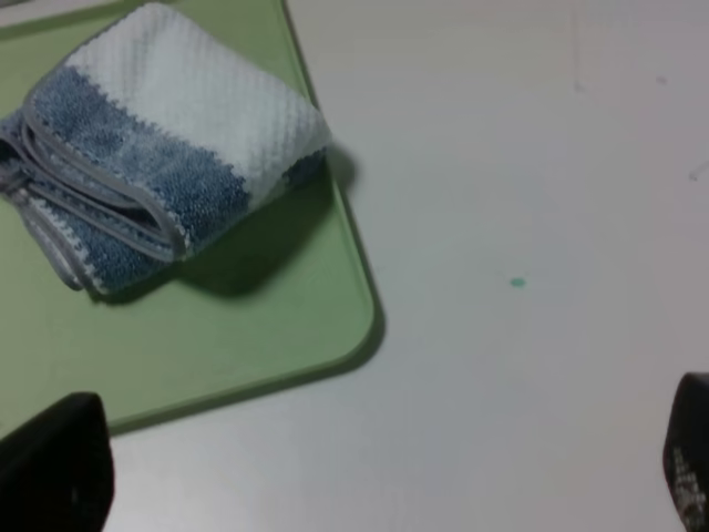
What is the direct line distance between the tray at column 245, row 321 and the towel at column 167, row 155 (centimeters)? Digits only.
10.1

What's the range from the camera to the tray at column 245, row 321 (centimeters)? Digits only.
38.3

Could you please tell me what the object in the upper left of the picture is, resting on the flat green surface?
It is a folded blue and white striped towel with grey edging.

please estimate depth for pixel column 136, row 282
Measure in centimeters. Digits only.
39.6

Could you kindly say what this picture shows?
The picture shows a folded blue and white towel on a green tray on a pale tabletop, with dark gripper tips at the lower edges of the view.

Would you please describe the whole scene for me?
A folded blue and white towel with grey edging lies on a green tray at the left of a pale, mostly bare tabletop. The tabletop has a few small marks, including a green spot to the right of the tray. Dark gripper tips show at the lower left and lower right edges of the view.

Tell me if the towel at column 167, row 155 is nearer to the camera than 80 centimeters.
yes

